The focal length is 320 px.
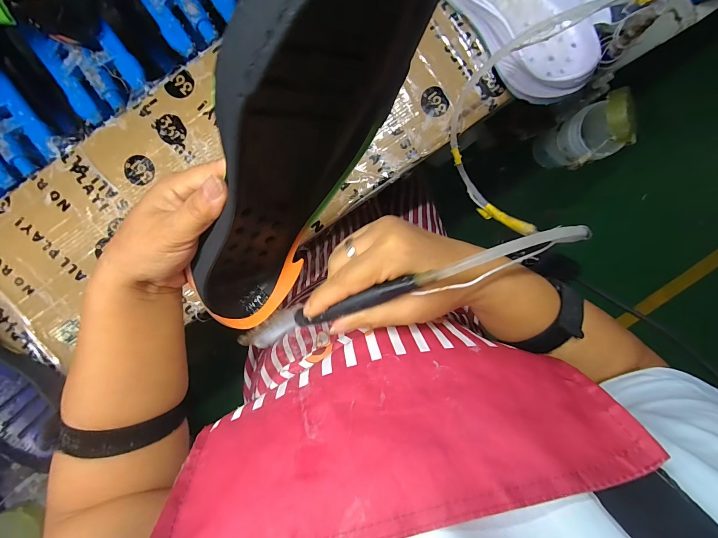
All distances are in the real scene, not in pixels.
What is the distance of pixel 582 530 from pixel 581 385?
8.0 centimetres

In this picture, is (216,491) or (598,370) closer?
(216,491)

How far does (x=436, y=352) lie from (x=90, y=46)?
20.77 inches

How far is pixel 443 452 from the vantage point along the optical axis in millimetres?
155

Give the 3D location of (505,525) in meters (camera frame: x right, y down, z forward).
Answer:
(0.065, 0.114, 0.142)

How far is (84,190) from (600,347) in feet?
1.798

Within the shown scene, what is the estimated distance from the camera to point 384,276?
0.190 m

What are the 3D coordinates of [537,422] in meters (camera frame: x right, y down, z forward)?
(0.095, 0.081, 0.169)

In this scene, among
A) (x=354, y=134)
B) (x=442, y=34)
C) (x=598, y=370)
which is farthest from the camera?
(x=442, y=34)

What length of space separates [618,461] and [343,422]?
0.136m

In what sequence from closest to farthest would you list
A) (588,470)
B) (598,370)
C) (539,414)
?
(588,470), (539,414), (598,370)

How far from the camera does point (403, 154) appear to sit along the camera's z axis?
1.248 ft

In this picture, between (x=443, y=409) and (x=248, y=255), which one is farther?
(x=248, y=255)

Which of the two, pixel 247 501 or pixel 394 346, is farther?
pixel 394 346

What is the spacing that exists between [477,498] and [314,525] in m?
0.073

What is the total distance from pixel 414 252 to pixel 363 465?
11.5cm

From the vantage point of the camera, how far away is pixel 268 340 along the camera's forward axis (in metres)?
0.246

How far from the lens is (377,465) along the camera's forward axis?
0.155 metres

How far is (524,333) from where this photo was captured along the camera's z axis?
0.782 feet

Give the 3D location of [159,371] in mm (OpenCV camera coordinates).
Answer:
(-150, 77, 240)

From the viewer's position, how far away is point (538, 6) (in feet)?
1.125

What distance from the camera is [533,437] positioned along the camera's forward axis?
161mm

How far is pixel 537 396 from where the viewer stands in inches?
7.21
